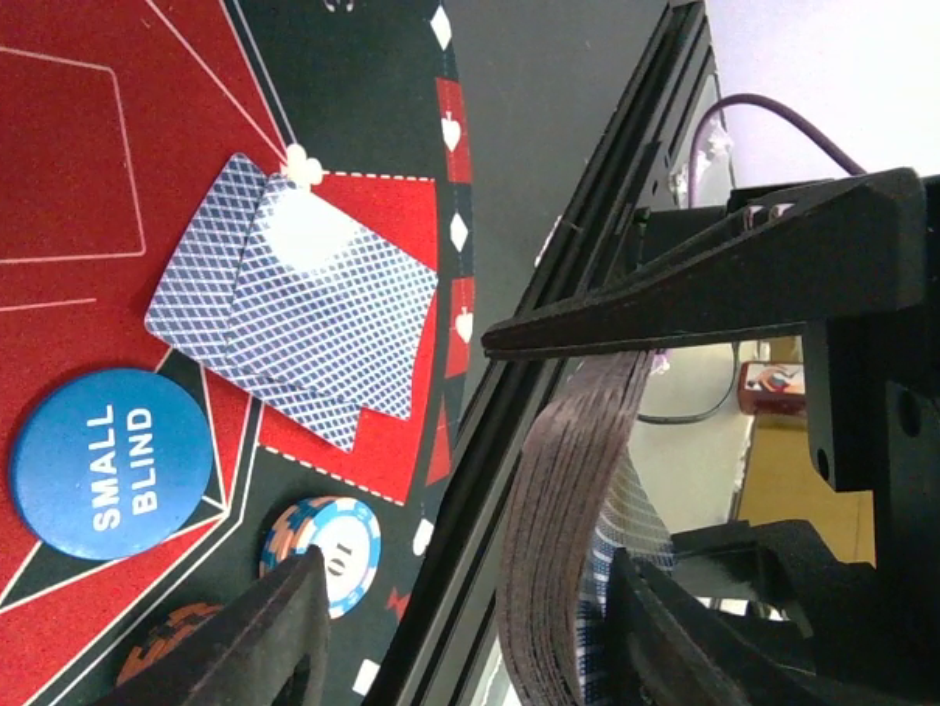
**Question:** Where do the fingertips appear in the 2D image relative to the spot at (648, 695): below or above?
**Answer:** In the 2D image, the fingertips are above the spot at (648, 695).

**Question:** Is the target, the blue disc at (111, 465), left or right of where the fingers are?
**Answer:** Confirmed: left.

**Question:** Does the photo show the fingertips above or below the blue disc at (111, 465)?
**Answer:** The fingertips appear below the blue disc at (111, 465) in the photo.

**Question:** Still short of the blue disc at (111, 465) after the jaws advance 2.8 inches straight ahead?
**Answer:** nope

